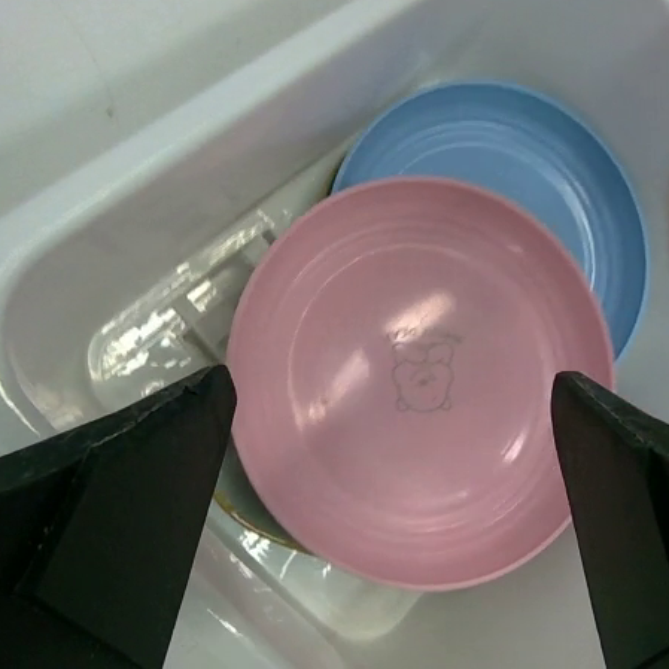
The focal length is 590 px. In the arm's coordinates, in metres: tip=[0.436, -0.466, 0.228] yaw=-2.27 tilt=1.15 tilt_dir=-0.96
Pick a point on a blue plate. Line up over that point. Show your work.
Blue plate: pixel (502, 139)
Spot straight below the gripper: (259, 403)
Error right in the picture ≈ 0.137 m
Error up in the picture ≈ 0.160 m
Picture right, in the arm's axes = (cos(yaw), sin(yaw)) = (cos(-2.27), sin(-2.27)) = (-0.644, -0.765)
Picture up, in the arm's axes = (-sin(yaw), cos(yaw)) = (0.765, -0.644)
Move = error right × picture right + error up × picture up = 0.137 × (-0.644, -0.765) + 0.160 × (0.765, -0.644) = (0.034, -0.208) m
Goal = tip + move = (0.436, -0.466) + (0.034, -0.208) = (0.470, -0.674) m
Length of the move = √(0.034² + (-0.208)²) = 0.211 m
Lined up to begin with (within 0.02 m)? 0.211 ≥ 0.02, so no
